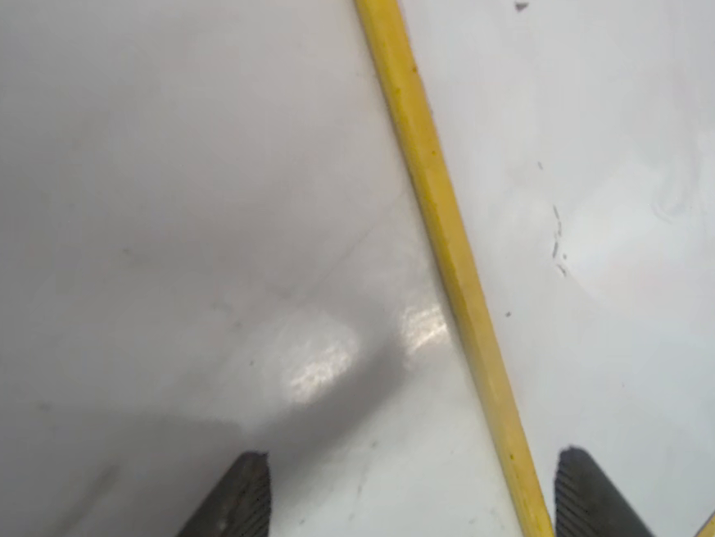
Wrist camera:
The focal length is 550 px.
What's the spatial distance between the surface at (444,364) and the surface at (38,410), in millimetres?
around 69 mm
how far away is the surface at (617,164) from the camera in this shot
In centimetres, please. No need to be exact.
around 12 cm
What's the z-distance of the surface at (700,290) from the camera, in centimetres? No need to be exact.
around 15 cm
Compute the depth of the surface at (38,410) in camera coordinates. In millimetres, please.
around 86 mm
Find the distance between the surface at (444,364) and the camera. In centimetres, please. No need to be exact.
around 12 cm
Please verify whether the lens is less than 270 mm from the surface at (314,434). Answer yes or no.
yes
